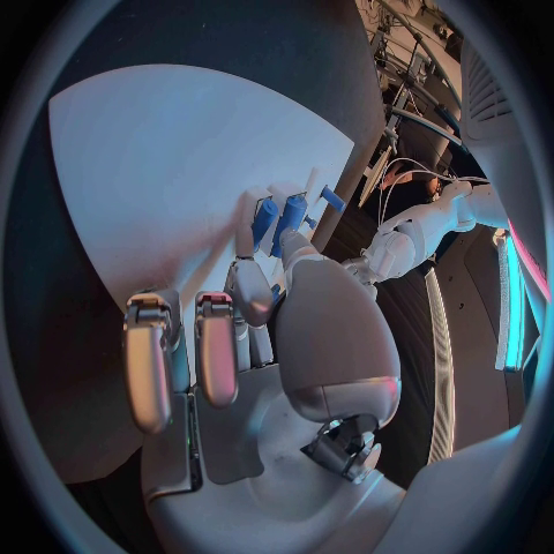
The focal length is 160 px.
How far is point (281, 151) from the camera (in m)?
0.123
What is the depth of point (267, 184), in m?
0.134
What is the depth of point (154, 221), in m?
0.072
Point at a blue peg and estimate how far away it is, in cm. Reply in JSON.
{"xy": [294, 217], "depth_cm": 14.8}
